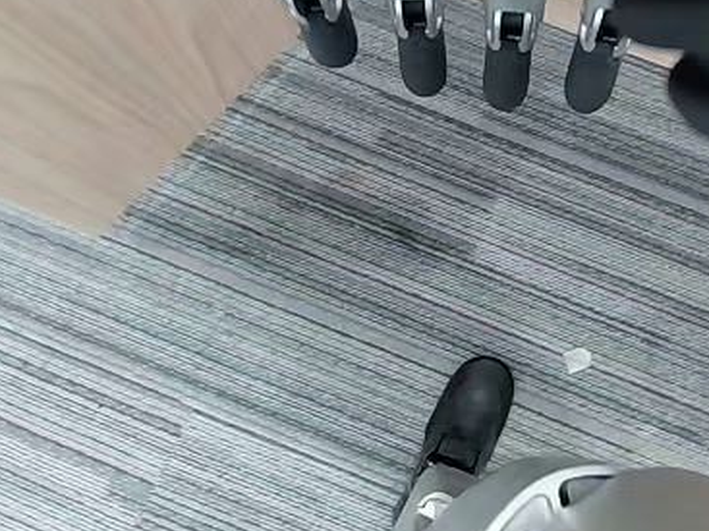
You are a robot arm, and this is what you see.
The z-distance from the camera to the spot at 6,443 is twenty-five inches.
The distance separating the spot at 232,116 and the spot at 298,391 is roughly eleven inches.
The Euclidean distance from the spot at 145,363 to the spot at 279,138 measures ten inches.
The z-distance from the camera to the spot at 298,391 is twenty-three inches.
